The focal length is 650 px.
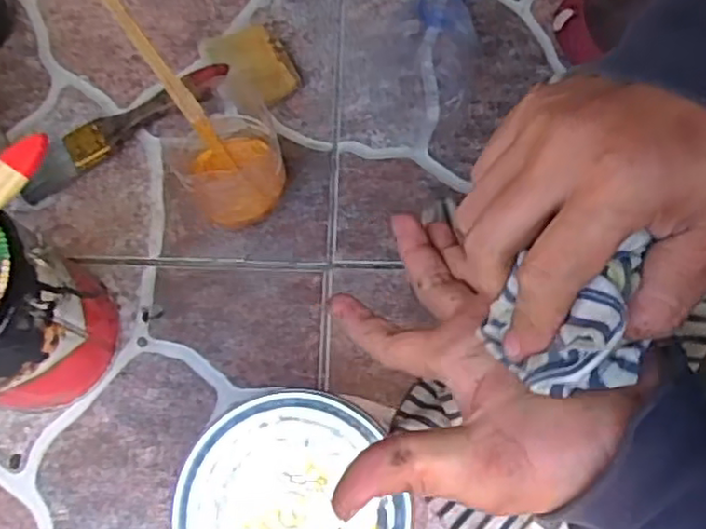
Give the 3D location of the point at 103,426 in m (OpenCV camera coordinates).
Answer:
(-0.163, 0.106, 0.427)

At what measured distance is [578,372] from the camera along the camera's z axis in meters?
0.221

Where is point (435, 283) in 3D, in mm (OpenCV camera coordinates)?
(39, 9, 306)

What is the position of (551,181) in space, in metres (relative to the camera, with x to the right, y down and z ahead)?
(0.065, -0.027, 0.213)

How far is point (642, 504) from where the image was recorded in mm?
207

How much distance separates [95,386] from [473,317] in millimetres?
284

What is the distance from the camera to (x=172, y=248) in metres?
0.466

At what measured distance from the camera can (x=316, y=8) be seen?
52.6 cm

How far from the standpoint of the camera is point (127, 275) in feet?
1.507

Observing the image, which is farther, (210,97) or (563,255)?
(210,97)

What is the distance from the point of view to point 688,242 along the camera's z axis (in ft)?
0.708

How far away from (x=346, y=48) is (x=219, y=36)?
0.323ft

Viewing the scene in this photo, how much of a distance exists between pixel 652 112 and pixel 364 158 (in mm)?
293

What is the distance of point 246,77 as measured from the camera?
0.495 meters

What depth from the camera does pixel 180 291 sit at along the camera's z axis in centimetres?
45.4

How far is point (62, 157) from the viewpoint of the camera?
0.481 meters

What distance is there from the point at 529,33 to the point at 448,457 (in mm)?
407

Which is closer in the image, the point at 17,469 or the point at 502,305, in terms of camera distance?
the point at 502,305

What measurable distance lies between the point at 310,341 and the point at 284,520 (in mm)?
162

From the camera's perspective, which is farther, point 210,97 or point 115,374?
point 210,97

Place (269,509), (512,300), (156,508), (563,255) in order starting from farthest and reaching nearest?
(156,508) → (269,509) → (512,300) → (563,255)

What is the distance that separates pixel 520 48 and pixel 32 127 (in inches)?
15.10

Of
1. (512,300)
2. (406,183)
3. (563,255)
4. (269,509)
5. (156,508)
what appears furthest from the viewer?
(406,183)
